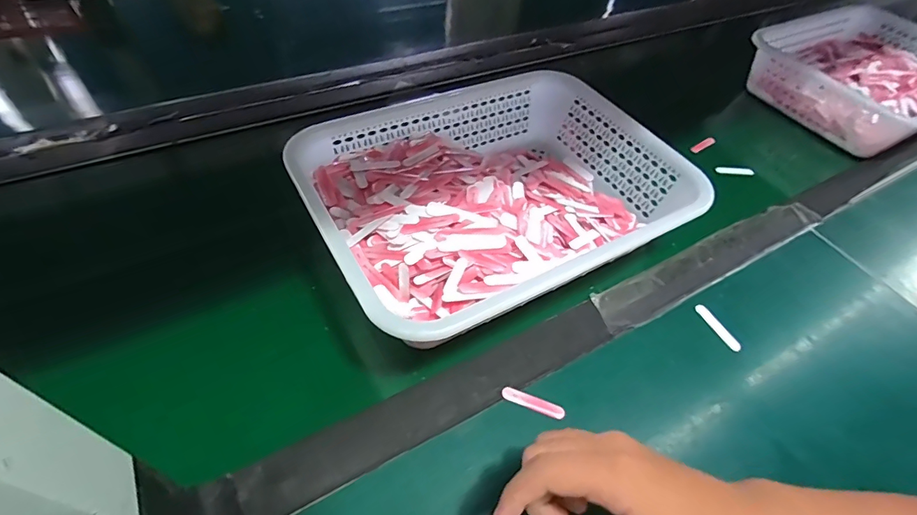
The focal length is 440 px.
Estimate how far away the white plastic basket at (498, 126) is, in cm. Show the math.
Endpoints: (362, 310), (682, 155)
Physical size ≈ 36.3 cm
Apparent size = √((682 − 362)² + (310 − 155)²) = 356 px
Distance from the camera = focal length × physical size / apparent size = 440 × 36.3 / 356 = 44.9 cm
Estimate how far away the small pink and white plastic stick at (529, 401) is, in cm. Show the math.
Endpoints: (501, 390), (565, 415)
Physical size ≈ 5.6 cm
Apparent size = √((565 − 501)² + (415 − 390)²) = 69 px
Distance from the camera = focal length × physical size / apparent size = 440 × 5.6 / 69 = 35.7 cm
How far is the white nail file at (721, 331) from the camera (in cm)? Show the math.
Endpoints: (696, 305), (740, 351)
Physical size ≈ 6.0 cm
Apparent size = √((740 − 696)² + (351 − 305)²) = 64 px
Distance from the camera = focal length × physical size / apparent size = 440 × 6.0 / 64 = 41.2 cm
